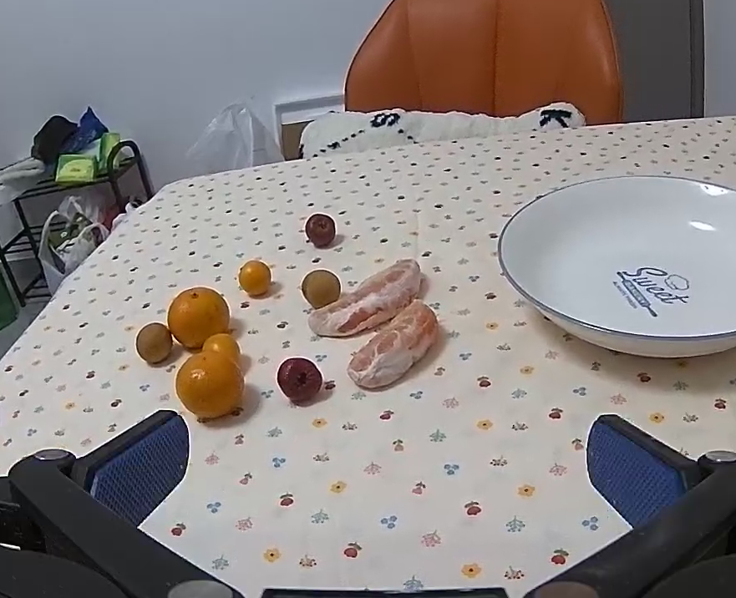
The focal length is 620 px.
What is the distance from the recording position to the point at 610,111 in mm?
777

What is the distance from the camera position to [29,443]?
1.129 feet

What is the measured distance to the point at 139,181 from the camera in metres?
2.00

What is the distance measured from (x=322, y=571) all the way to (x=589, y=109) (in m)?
0.75

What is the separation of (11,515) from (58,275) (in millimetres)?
1880

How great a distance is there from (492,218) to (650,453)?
1.329ft

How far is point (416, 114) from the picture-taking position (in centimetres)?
93.1

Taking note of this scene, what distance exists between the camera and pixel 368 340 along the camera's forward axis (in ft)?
1.26

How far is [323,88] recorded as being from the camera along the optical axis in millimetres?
1836

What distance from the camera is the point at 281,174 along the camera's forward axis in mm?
677

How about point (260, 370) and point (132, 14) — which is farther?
point (132, 14)

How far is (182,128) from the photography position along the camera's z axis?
193.4 centimetres

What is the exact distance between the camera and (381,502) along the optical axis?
0.28 meters

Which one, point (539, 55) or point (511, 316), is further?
point (539, 55)

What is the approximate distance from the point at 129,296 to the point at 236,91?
1529 mm

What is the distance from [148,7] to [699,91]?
176.7 cm

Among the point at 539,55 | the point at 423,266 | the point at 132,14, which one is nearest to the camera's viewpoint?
the point at 423,266

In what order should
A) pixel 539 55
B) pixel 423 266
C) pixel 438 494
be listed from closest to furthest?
pixel 438 494 < pixel 423 266 < pixel 539 55

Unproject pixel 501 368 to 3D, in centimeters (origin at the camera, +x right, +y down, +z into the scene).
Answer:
(7.3, 3.9, 33.8)

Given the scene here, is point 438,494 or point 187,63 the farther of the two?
point 187,63

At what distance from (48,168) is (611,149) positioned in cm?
185.0

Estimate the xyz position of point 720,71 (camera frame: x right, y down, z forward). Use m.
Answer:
(1.029, -0.656, 1.524)

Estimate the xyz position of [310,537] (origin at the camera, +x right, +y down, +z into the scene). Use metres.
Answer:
(-0.026, 0.106, 0.264)
